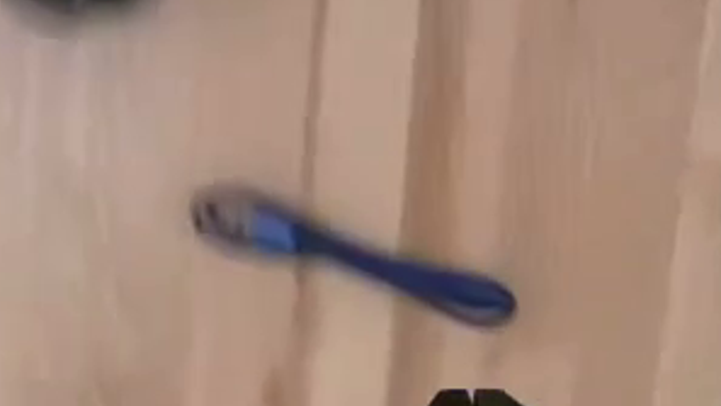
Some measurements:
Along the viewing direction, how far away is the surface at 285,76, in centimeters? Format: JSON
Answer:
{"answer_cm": 35.9}
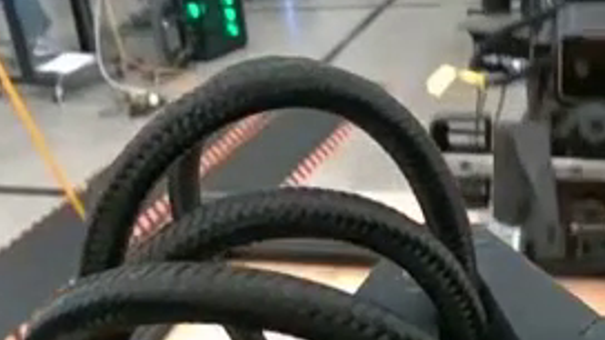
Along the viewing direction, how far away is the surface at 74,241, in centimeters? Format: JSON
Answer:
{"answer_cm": 291.9}
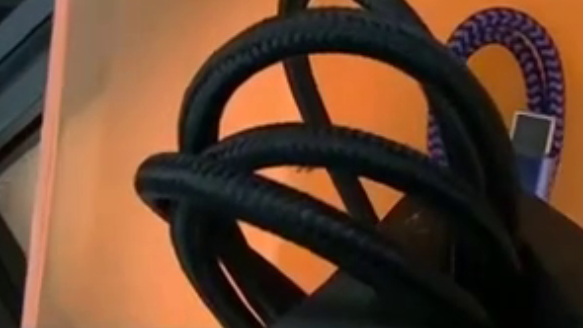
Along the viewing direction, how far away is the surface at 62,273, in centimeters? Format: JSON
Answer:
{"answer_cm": 10.2}
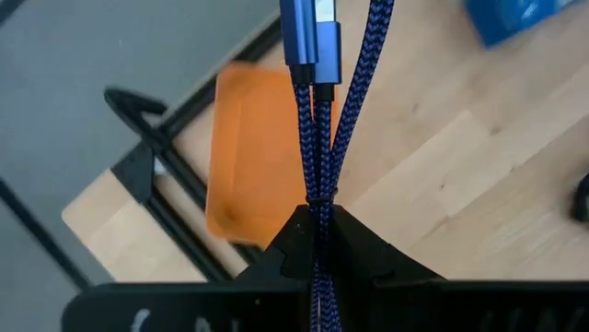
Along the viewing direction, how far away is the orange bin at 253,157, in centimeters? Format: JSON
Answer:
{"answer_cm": 37.8}
